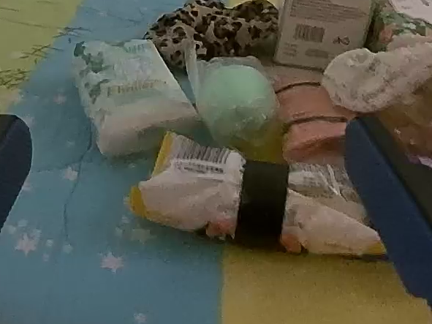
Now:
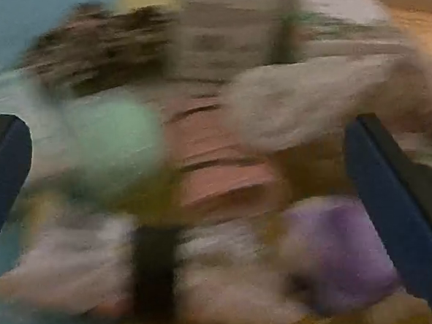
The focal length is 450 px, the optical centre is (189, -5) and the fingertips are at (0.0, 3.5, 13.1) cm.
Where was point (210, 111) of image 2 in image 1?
[308, 86]
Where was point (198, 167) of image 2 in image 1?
[301, 121]
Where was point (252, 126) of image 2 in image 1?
[346, 91]
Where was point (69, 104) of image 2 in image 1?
[192, 65]
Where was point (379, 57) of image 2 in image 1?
out of view
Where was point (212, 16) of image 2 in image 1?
[312, 9]
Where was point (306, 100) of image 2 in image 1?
[390, 69]
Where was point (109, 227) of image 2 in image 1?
[227, 157]
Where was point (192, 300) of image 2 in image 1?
[287, 221]
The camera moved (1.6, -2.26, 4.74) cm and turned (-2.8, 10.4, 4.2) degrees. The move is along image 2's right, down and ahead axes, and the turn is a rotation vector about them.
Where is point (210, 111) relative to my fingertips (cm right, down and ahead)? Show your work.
In image 1: (308, 86)
Lens distortion: small
Without the rotation = (308, 86) rotated by (2.8, -10.4, -4.2) degrees = (228, 55)
Shift in y = 55 - 111 = -56 px
Pixels from centre = 55 - (-5) = 60 px
Depth = (focal length · move down - pixels from centre · move ahead) / shift = (450 · (-2.26) - 60 · 4.74) / (-56) = (-1017 - 284.4) / (-56) = -1301.4 / (-56) = 23.2 cm
Right of the camera = (x - centre x) · depth / focal length = (210 - 189) · 23.2 / 450 = 1.1 cm
Down from the camera = (y - centre y) · depth / focal length = (111 - (-5)) · 23.2 / 450 = 6.0 cm
From the fingertips = (right, down, depth) - fingertips = (1.1, 6.0, 23.2) - (0.0, 3.5, 13.1) = (1.1, 2.5, 10.1) cm
Between the fingers? no
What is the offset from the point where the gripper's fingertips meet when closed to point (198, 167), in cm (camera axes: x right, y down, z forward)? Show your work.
In image 1: (301, 121)
Lens distortion: large, but it mostly cancels out here
Without the rotation = (301, 121) rotated by (2.8, -10.4, -4.2) degrees = (224, 89)
Shift in y = 89 - 167 = -78 px
Pixels from centre = 89 - (-5) = 94 px
Depth = (focal length · move down - pixels from centre · move ahead) / shift = (450 · (-2.26) - 94 · 4.74) / (-78) = (-1017 - 445.56) / (-78) = -1462.56 / (-78) = 18.8 cm
Right of the camera ≈ 0.4 cm
Down from the camera ≈ 7.5 cm
From the fingertips = (right, down, depth) - fingertips = (0.4, 7.5, 18.8) - (0.0, 3.5, 13.1) = (0.4, 4.0, 5.7) cm
Between the fingers? no
